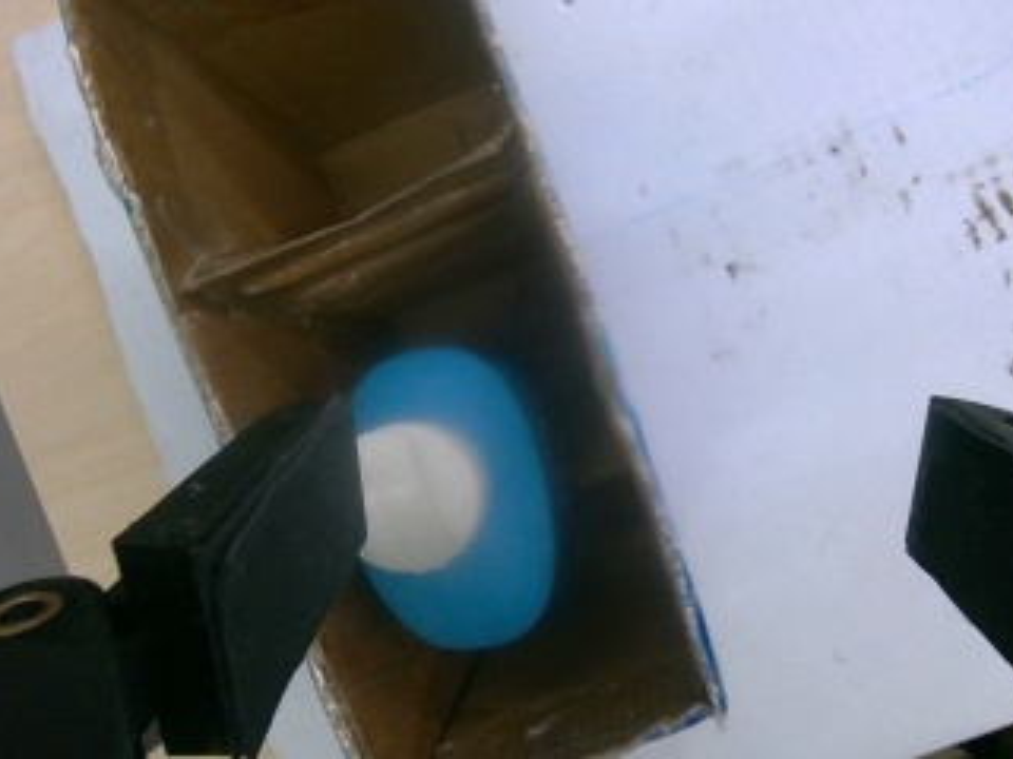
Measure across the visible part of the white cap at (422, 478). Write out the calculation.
True size ~ 3.2 cm
Endpoints: (421, 424), (425, 570)
Size in pixels = sqrt((425 - 421)**2 + (570 - 424)**2) = 146 px
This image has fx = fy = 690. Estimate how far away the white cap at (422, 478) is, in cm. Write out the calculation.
Depth = focal length * true size / size in pixels = 690 * 3.2 / 146 = 15.1 cm
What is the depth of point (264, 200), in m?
0.254
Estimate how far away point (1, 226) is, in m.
0.371
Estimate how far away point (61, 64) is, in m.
0.358
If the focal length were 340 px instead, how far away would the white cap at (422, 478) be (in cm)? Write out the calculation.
Depth = focal length * true size / size in pixels = 340 * 3.2 / 146 = 7.5 cm
